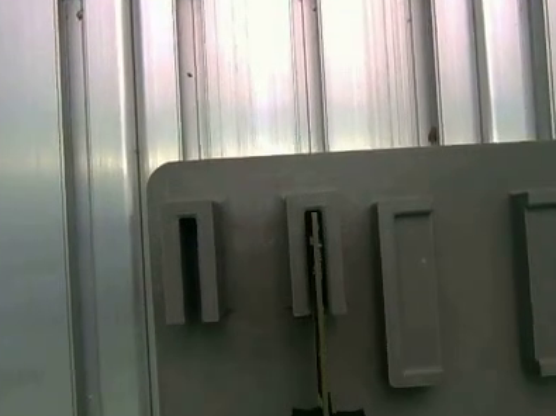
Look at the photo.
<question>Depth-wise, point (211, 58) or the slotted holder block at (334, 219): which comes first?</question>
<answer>slotted holder block at (334, 219)</answer>
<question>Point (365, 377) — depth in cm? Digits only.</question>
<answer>18.0</answer>
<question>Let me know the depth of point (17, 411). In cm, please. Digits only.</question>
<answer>18.6</answer>
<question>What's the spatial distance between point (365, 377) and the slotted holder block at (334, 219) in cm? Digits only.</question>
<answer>5.5</answer>
